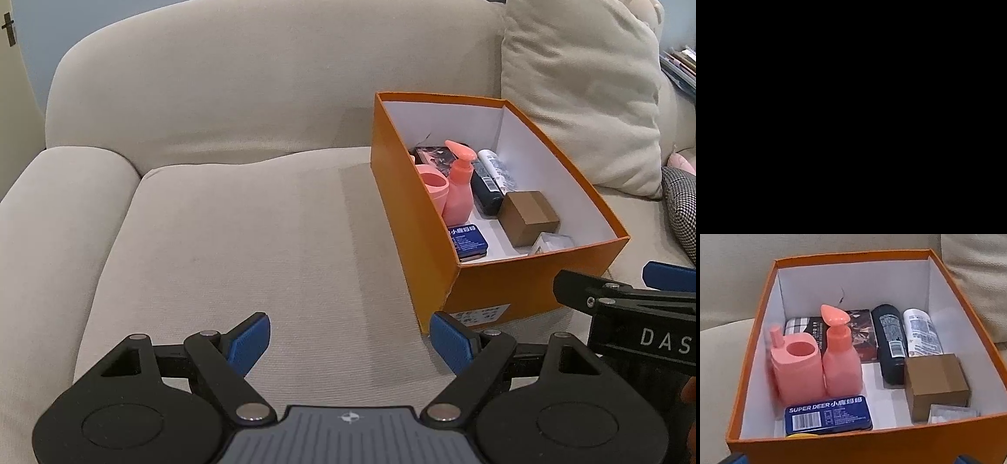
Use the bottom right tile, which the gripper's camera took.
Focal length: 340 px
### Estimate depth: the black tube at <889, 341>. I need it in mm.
392 mm

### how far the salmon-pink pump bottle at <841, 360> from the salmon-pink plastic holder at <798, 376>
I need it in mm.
45 mm

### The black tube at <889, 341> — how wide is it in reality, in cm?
3.2 cm

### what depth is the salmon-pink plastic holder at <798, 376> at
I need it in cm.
32.8 cm

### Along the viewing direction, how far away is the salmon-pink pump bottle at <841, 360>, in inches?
13.4 in

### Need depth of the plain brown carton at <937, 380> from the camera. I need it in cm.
32.3 cm

